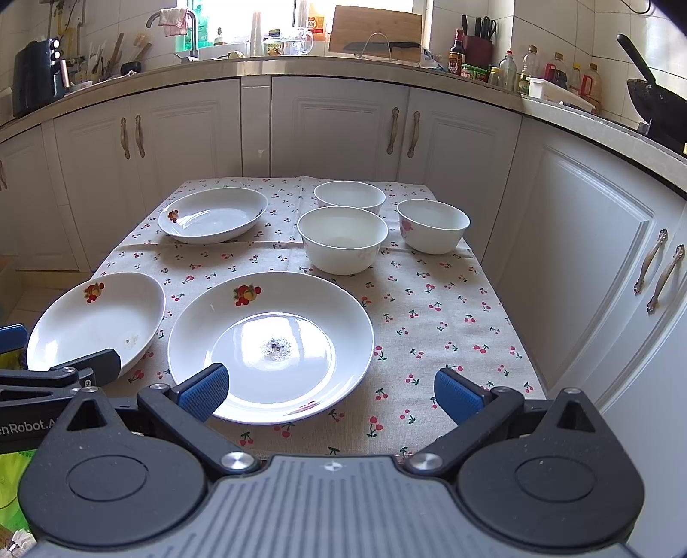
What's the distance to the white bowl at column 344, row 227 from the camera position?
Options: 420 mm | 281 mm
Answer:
420 mm
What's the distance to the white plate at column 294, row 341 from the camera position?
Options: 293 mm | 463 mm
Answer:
293 mm
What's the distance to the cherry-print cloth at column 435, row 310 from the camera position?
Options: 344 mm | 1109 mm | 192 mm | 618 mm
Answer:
344 mm
